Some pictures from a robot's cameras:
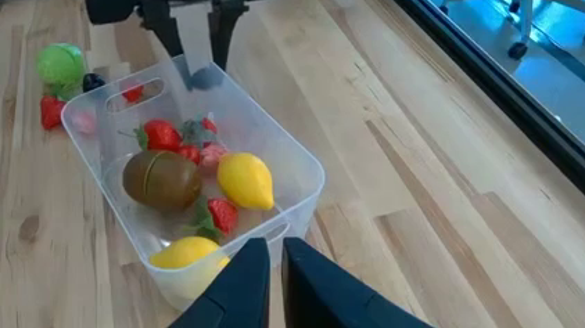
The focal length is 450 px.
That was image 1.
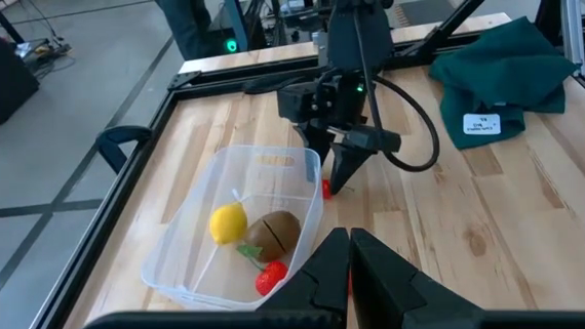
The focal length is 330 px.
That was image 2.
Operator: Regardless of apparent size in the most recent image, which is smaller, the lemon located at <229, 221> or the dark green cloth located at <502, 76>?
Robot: the lemon
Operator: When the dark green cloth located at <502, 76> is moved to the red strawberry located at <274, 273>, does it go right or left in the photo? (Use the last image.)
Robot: left
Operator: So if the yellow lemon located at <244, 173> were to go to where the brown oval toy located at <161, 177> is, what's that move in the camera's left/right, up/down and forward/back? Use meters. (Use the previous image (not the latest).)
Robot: left 0.065 metres; down 0.003 metres; forward 0.026 metres
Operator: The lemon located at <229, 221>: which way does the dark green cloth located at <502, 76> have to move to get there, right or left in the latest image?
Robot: left
